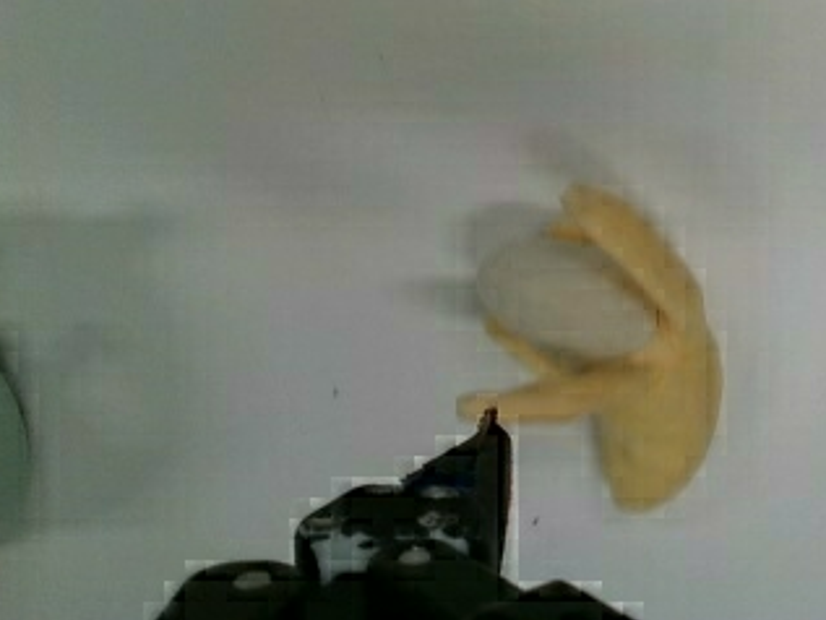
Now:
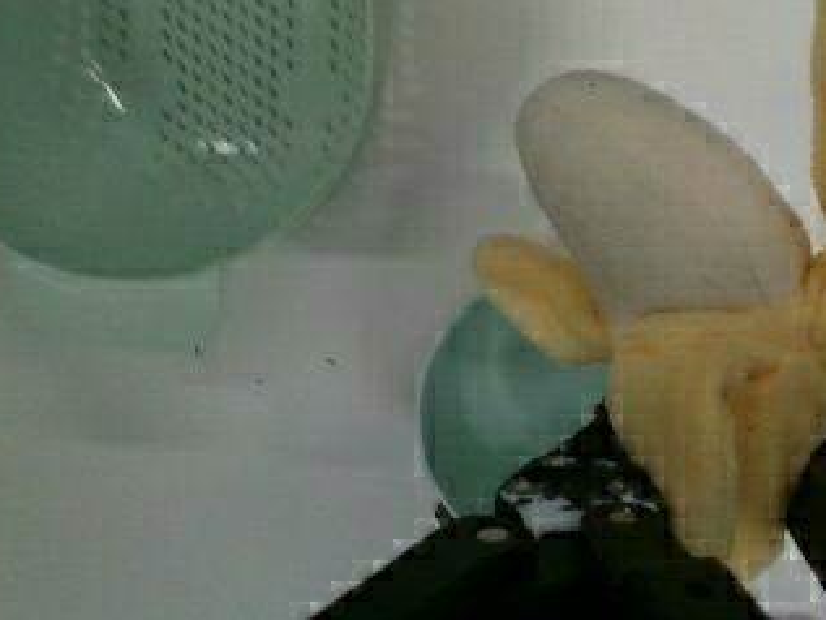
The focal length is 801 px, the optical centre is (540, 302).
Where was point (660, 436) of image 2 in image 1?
moved
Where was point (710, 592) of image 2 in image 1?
on the gripper
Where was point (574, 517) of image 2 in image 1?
on the gripper
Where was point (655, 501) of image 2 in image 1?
on the gripper
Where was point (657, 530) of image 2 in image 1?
on the gripper
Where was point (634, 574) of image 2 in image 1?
on the gripper
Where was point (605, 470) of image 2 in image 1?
on the gripper
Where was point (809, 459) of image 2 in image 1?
on the gripper
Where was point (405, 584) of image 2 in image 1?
on the gripper
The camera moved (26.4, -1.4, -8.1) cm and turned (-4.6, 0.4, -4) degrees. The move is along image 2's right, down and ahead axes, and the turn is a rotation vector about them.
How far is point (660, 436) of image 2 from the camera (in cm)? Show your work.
In image 1: it moved, so can't triangulate
Depth by eye ≈ 14.6 cm
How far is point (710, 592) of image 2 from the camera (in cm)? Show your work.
In image 1: it moves with the camera, so can't triangulate
Depth by eye ≈ 8.5 cm
